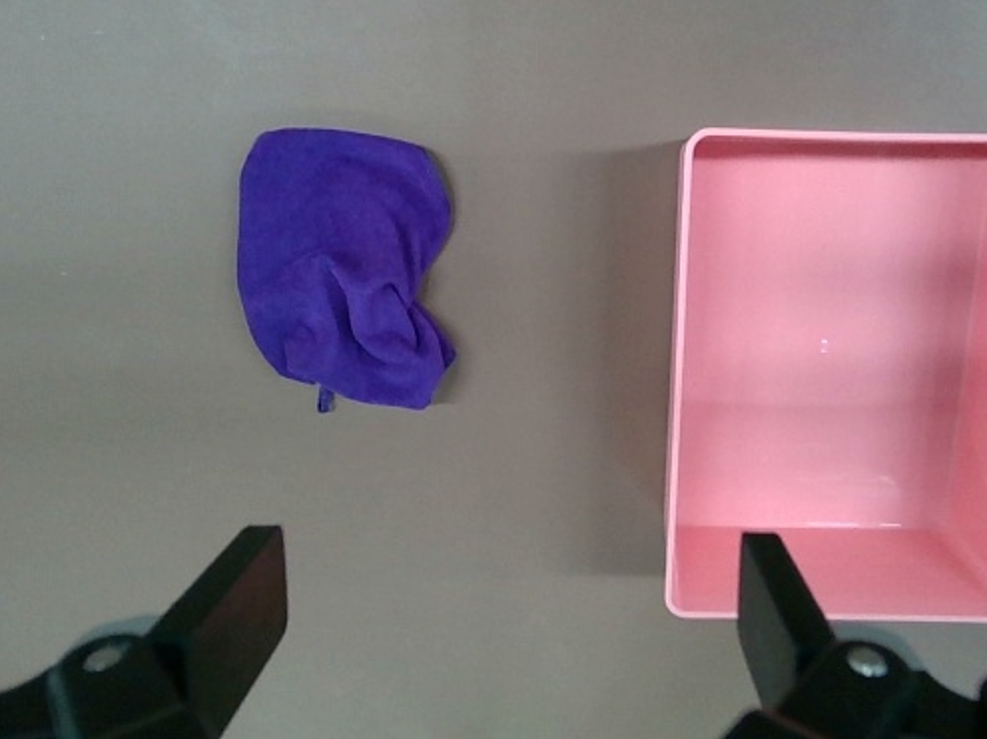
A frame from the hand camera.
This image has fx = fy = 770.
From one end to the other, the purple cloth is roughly 7.4 inches.
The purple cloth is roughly 5.3 inches across.
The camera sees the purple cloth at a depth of 21.1 inches.
